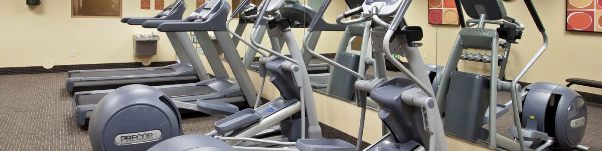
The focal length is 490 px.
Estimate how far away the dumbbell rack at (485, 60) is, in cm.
272.3
